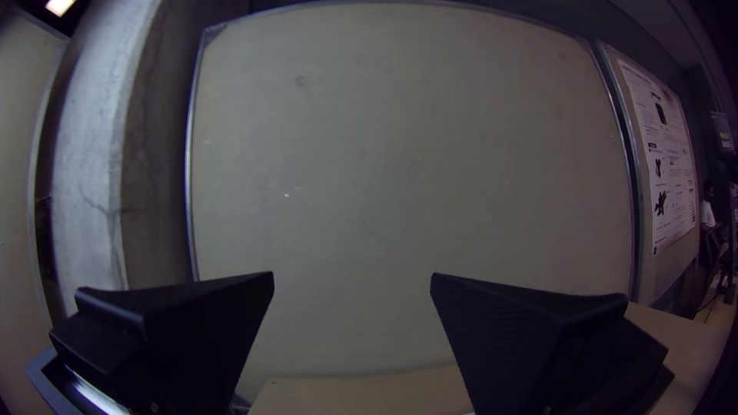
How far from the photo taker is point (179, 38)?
56.6 cm

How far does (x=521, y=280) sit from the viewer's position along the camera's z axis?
588 mm

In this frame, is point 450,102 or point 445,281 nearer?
point 445,281

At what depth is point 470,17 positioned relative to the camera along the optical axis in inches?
24.45

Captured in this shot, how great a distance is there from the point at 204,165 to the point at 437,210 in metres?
0.60

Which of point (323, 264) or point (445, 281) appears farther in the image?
point (323, 264)

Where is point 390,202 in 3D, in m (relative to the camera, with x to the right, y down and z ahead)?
(0.086, -0.019, 0.606)

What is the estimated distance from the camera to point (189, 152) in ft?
2.07

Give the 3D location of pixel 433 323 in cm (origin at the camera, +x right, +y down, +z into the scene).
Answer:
(19.9, 27.7, 59.3)

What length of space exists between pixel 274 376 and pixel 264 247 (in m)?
0.36

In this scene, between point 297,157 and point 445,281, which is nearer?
point 445,281

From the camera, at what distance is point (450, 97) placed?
0.61 meters

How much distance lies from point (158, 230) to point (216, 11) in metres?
0.91

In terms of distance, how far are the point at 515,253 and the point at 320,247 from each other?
0.50 metres

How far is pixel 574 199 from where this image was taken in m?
0.59

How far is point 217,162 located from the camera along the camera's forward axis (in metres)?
0.62

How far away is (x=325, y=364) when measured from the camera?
0.60 meters

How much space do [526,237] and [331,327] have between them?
21.81 inches

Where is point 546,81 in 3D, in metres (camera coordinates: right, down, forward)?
(0.621, -0.414, 0.606)

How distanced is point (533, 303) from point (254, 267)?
63.9cm

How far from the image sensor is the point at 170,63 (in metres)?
0.55
